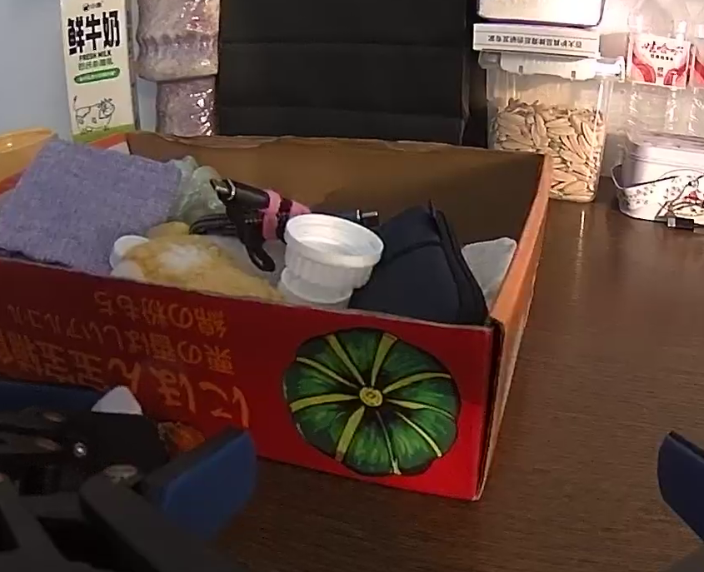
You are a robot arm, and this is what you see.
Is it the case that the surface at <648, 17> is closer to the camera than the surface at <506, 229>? No
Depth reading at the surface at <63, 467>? From the lens, the surface at <63, 467> is about 5.8 inches away.
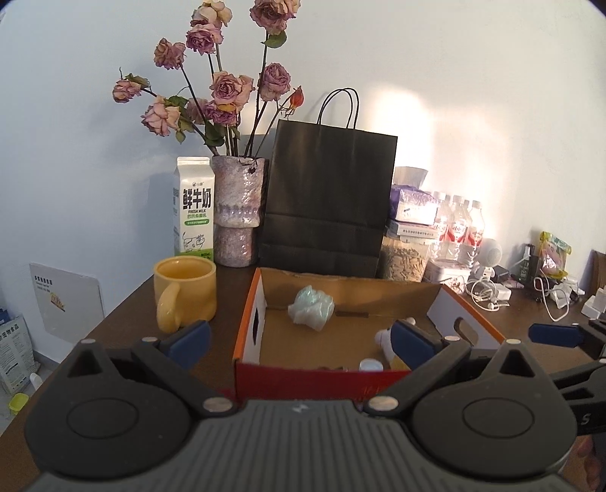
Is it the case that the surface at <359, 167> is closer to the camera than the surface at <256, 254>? Yes
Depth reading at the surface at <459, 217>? From the lens, the surface at <459, 217> is about 26.6 inches away.
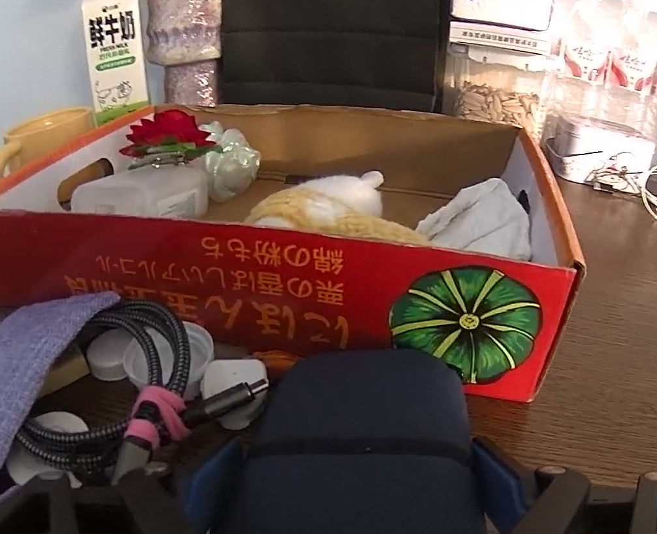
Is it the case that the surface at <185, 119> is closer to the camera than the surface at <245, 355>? No
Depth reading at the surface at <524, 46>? From the lens, the surface at <524, 46> is about 16.0 inches away.
